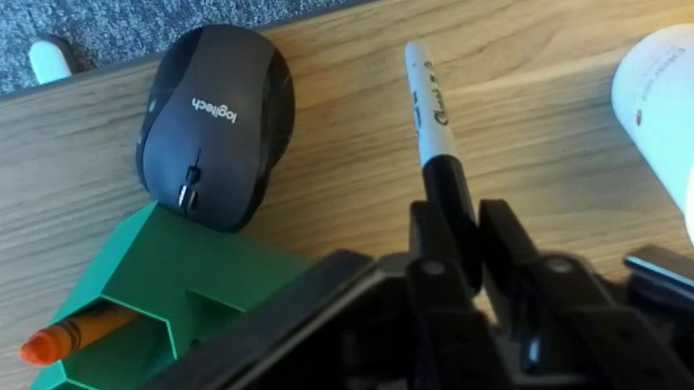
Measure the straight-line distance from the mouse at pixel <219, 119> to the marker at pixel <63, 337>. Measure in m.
0.109 metres.

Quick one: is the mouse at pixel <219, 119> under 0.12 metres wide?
Yes.

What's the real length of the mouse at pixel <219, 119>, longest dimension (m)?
0.097 metres.

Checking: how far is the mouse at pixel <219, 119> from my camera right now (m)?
0.272 metres.

